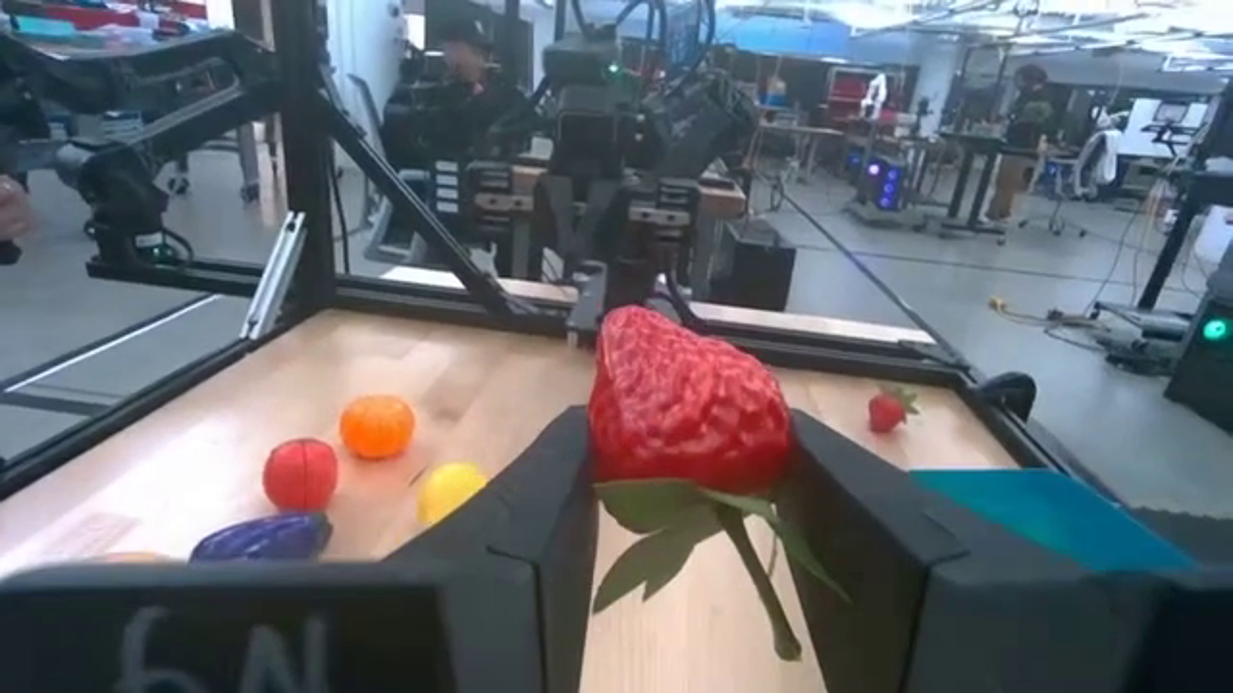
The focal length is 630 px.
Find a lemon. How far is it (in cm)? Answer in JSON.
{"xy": [455, 480], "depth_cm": 38.2}
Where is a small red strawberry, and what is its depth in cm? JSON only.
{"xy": [892, 403], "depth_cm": 57.1}
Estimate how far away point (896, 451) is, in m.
0.546
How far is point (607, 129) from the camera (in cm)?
48.3
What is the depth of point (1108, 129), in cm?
420.4
